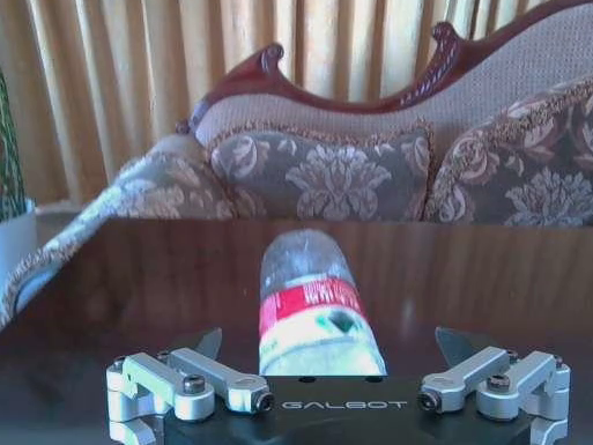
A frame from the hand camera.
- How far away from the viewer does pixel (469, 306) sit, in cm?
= 34.2
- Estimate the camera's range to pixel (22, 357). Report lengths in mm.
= 294
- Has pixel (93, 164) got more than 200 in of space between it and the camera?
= No
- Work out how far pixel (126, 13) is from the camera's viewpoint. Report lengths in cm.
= 197.5
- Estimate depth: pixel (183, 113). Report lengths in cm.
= 217.6
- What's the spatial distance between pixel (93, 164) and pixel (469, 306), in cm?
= 224.5
